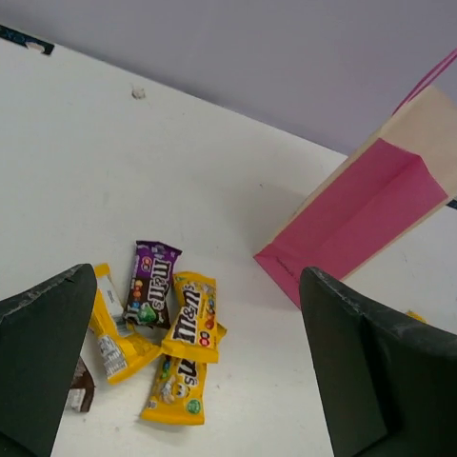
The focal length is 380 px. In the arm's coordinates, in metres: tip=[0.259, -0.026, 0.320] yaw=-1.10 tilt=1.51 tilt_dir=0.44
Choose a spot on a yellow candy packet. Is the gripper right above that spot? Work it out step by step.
Yellow candy packet: at (189, 340)
Where the gripper would land: (84, 404)
Offset right in the image ~ 0.094 m
Offset up in the image ~ 0.066 m
Image right, in the arm's axes = (cos(yaw), sin(yaw)) = (cos(-1.10), sin(-1.10)) = (0.454, -0.891)
Image up, in the arm's axes = (-sin(yaw), cos(yaw)) = (0.891, 0.454)
Move = offset right * image right + offset up * image up = 0.094 * (0.454, -0.891) + 0.066 * (0.891, 0.454) = (0.101, -0.054) m
Target = tip + move = (0.259, -0.026) + (0.101, -0.054) = (0.360, -0.080) m
Length of the move = sqrt(0.101**2 + (-0.054)**2) = 0.115 m
Lined up (within 0.02 m)? 0.115 >= 0.02, so no
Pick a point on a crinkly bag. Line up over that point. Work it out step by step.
Crinkly bag: at (155, 257)
Where the gripper would land: (84, 404)
Offset right in the image ~ 0.054 m
Offset up in the image ~ 0.178 m
Image right, in the arm's axes = (cos(yaw), sin(yaw)) = (cos(-1.10), sin(-1.10)) = (0.454, -0.891)
Image up, in the arm's axes = (-sin(yaw), cos(yaw)) = (0.891, 0.454)
Move = offset right * image right + offset up * image up = 0.054 * (0.454, -0.891) + 0.178 * (0.891, 0.454) = (0.183, 0.033) m
Target = tip + move = (0.259, -0.026) + (0.183, 0.033) = (0.442, 0.007) m
Length of the move = sqrt(0.183**2 + 0.033**2) = 0.186 m
Lined up already (within 0.02 m)? 0.186 >= 0.02, so no
